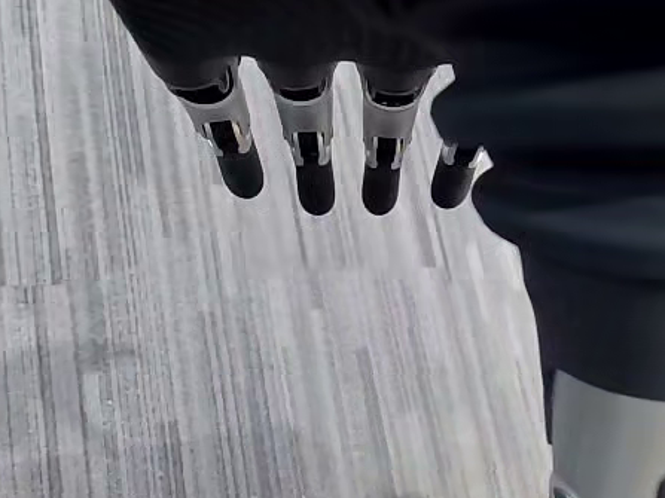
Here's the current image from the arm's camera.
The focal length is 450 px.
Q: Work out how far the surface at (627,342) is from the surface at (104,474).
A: My estimate is 60.2 cm.
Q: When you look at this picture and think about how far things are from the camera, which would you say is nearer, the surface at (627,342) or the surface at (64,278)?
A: I'd say the surface at (627,342).
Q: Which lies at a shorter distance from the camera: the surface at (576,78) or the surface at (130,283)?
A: The surface at (576,78) is closer.
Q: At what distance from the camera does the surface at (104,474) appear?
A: It's about 53.1 cm away.
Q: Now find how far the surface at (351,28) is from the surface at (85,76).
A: Just about 68.6 cm.
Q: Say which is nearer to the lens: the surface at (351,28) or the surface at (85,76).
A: The surface at (351,28) is the nearer one.
